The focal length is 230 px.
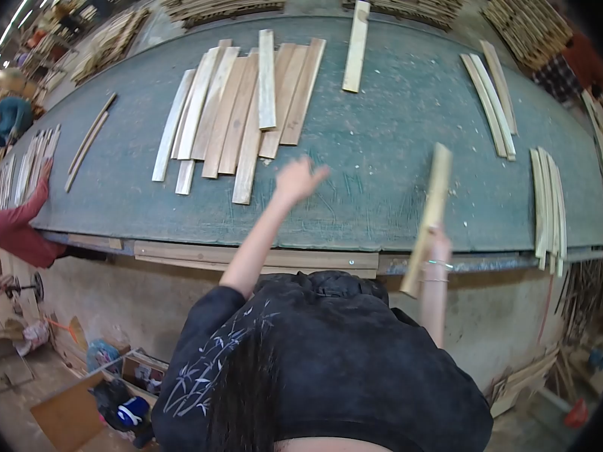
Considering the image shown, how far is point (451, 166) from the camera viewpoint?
0.550 m

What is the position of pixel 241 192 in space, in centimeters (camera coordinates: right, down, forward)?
(-15.0, -8.3, 56.3)

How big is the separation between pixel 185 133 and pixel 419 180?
674 millimetres

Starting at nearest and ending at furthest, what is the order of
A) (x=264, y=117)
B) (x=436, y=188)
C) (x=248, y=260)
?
(x=248, y=260), (x=436, y=188), (x=264, y=117)

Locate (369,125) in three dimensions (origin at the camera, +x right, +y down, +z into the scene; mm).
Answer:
(188, -276, 574)

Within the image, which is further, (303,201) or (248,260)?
(303,201)

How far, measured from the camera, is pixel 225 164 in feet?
1.870

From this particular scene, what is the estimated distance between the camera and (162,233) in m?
0.554

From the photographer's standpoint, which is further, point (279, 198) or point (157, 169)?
point (157, 169)

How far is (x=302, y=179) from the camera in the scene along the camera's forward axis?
40.8 cm

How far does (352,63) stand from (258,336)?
71.6 cm

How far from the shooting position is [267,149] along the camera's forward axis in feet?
1.895

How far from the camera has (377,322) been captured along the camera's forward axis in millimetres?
210

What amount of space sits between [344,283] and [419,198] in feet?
1.078

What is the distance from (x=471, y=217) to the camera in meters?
0.538

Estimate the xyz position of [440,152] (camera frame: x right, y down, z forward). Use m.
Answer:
(0.383, -0.200, 0.528)

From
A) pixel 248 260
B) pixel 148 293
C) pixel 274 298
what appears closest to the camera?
pixel 274 298

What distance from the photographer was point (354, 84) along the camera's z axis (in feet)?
1.860

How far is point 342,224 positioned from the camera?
1.808 feet

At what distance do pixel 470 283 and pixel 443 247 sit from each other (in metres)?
1.271

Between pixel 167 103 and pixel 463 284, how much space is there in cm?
184.6

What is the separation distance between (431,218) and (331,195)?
25.1 cm

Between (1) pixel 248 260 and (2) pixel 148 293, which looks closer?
(1) pixel 248 260
